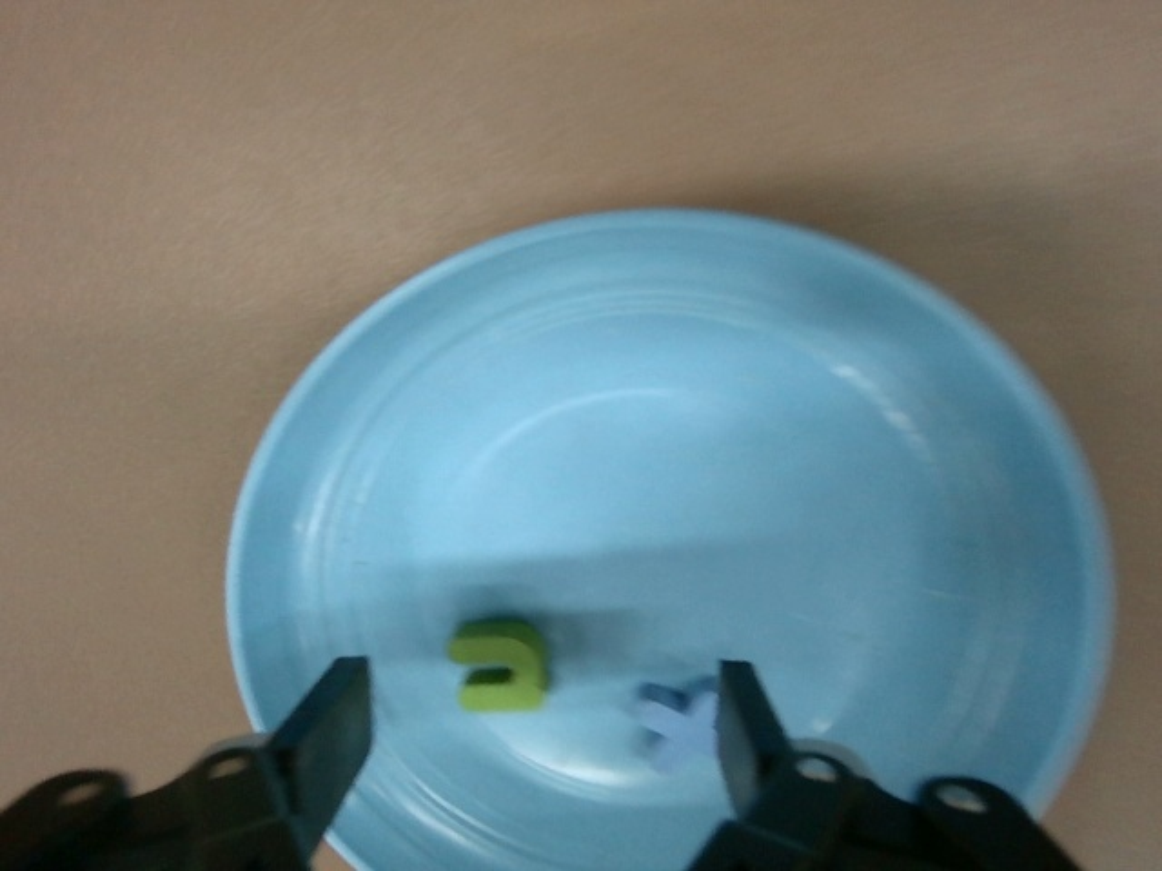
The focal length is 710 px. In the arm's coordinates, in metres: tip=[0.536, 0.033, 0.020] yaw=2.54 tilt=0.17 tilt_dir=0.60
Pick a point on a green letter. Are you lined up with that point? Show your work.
Green letter: at (502, 663)
Spot straight below the gripper: (551, 663)
Error right in the picture ≈ -0.013 m
Error up in the picture ≈ 0.002 m
Picture right, in the arm's axes = (cos(yaw), sin(yaw)) = (cos(2.54), sin(2.54)) = (-0.824, 0.566)
Picture up, in the arm's axes = (-sin(yaw), cos(yaw)) = (-0.566, -0.824)
Move = error right · picture right + error up · picture up = -0.013 · (-0.824, 0.566) + 0.002 · (-0.566, -0.824) = (0.010, -0.009) m
Target = tip + move = (0.536, 0.033) + (0.010, -0.009) = (0.546, 0.024) m
Length of the move = √(0.010² + (-0.009)²) = 0.013 m
Lined up (within 0.02 m)? 0.013 < 0.02, so yes
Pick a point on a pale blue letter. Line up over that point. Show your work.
Pale blue letter: at (674, 721)
Spot straight below the gripper: (551, 663)
Error right in the picture ≈ 0.033 m
Error up in the picture ≈ -0.014 m
Picture right, in the arm's axes = (cos(yaw), sin(yaw)) = (cos(2.54), sin(2.54)) = (-0.824, 0.566)
Picture up, in the arm's axes = (-sin(yaw), cos(yaw)) = (-0.566, -0.824)
Move = error right · picture right + error up · picture up = 0.033 · (-0.824, 0.566) + (-0.014) · (-0.566, -0.824) = (-0.019, 0.030) m
Target = tip + move = (0.536, 0.033) + (-0.019, 0.030) = (0.517, 0.063) m
Length of the move = √((-0.019)² + 0.030²) = 0.036 m
Lined up before the move (within 0.02 m)? 0.036 ≥ 0.02, so no
